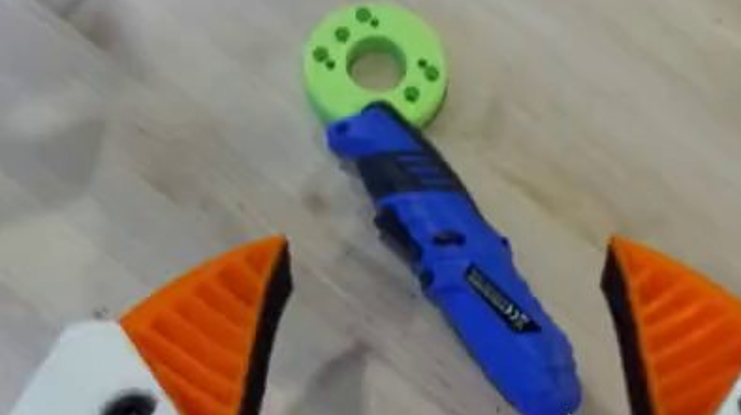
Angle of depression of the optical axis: 75°
